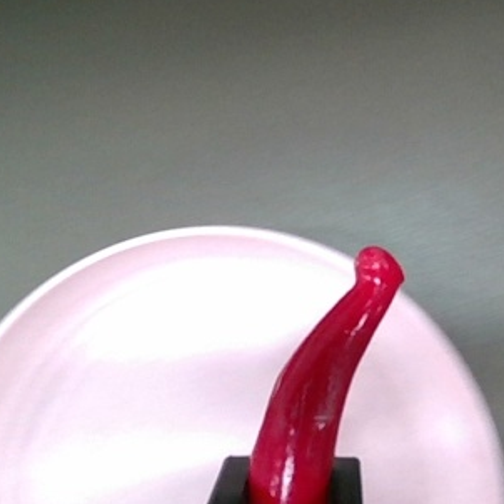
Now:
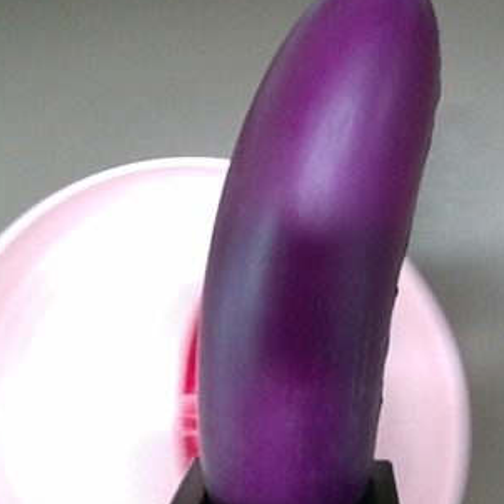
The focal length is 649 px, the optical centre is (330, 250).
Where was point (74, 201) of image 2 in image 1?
[81, 277]
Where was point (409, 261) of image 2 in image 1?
[430, 322]
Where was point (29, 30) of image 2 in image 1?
[32, 109]
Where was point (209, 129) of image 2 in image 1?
[217, 198]
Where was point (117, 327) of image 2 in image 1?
[127, 408]
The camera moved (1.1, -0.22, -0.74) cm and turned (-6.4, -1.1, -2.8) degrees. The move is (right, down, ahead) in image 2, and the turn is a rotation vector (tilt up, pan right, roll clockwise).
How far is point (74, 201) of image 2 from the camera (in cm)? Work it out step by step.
Match in image 1: (81, 277)
Lens distortion: small
Corrected for the turn = (81, 277) rotated by (6.4, 1.1, 2.8) degrees = (95, 193)
Disparity in x = 95 − 74 = 21 px
Pixels from centre = 95 − 330 = -235 px
Depth = (focal length × move right − pixels from centre × move ahead) ÷ disparity = (649 × 1.1 − (-235) × (-0.74)) ÷ 21 = (713.9 − 173.9) ÷ 21 = 540 ÷ 21 = 25.7 cm
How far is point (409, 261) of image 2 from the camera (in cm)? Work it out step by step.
Match in image 1: (430, 322)
Lens distortion: small
Corrected for the turn = (430, 322) rotated by (6.4, 1.1, 2.8) degrees = (440, 254)
Disparity in x = 440 − 409 = 31 px
Pixels from centre = 440 − 330 = 110 px
Depth = (focal length × move right − pixels from centre × move ahead) ÷ disparity = (649 × 1.1 − 110 × (-0.74)) ÷ 31 = (713.9 − (-81.4)) ÷ 31 = 795.3 ÷ 31 = 25.7 cm
